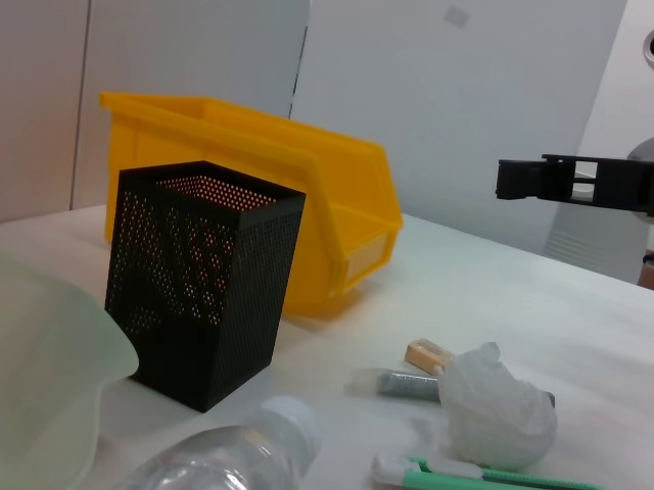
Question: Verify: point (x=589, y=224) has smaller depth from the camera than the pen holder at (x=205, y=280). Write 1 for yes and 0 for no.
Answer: 0

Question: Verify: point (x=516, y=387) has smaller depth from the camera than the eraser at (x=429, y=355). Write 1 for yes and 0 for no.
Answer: 1

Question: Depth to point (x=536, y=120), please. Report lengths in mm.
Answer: Approximately 834 mm.

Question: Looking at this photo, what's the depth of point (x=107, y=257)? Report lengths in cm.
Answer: It's roughly 48.6 cm from the lens.

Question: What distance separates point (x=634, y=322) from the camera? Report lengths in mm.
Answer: 604 mm or so.

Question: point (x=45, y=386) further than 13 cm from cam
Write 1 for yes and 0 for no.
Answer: 1

